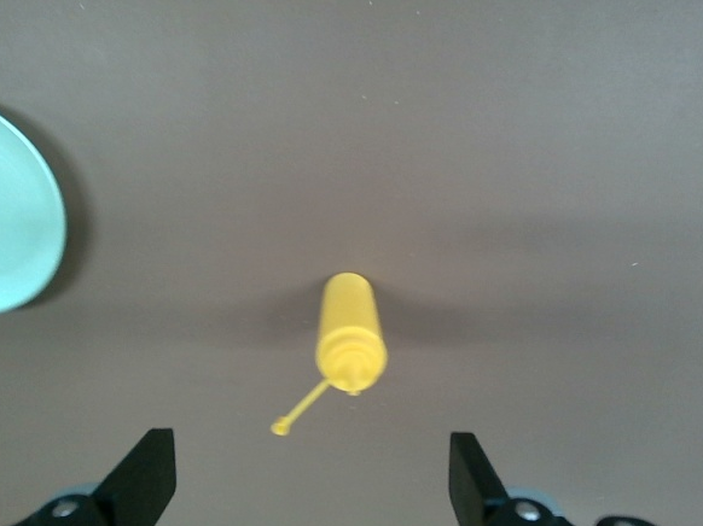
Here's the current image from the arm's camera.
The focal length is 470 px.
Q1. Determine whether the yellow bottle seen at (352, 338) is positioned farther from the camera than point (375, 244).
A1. no

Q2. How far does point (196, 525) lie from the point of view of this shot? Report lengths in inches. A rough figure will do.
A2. Roughly 21 inches.

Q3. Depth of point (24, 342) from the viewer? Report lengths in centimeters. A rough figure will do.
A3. Roughly 47 centimeters from the viewpoint.

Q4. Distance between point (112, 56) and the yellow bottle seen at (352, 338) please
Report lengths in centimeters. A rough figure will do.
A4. About 31 centimeters apart.

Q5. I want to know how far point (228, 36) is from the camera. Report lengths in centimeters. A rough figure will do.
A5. Around 39 centimeters.

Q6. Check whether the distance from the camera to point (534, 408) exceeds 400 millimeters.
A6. yes

